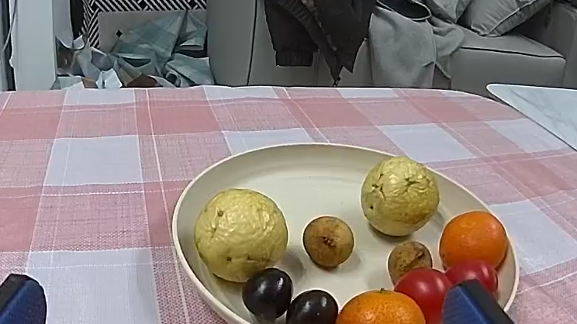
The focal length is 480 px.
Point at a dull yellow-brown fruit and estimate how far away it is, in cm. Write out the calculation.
Location: (240, 234)
Edges: (201, 256), (277, 208)
Span in pixels = sqrt((277 - 201)^2 + (256 - 208)^2) = 90 px
True span ≈ 4.4 cm
Distance from the camera = focal length * true span / span in pixels = 480 * 4.4 / 90 = 23.5 cm
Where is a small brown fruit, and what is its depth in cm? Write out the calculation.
Location: (326, 237)
Edges: (314, 219), (342, 262)
Span in pixels = sqrt((342 - 314)^2 + (262 - 219)^2) = 51 px
True span ≈ 2.8 cm
Distance from the camera = focal length * true span / span in pixels = 480 * 2.8 / 51 = 26.4 cm
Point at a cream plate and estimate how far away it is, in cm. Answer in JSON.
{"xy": [309, 181], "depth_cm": 33.6}
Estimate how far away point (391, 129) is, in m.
0.450
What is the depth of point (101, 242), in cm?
27.1
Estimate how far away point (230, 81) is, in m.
1.417
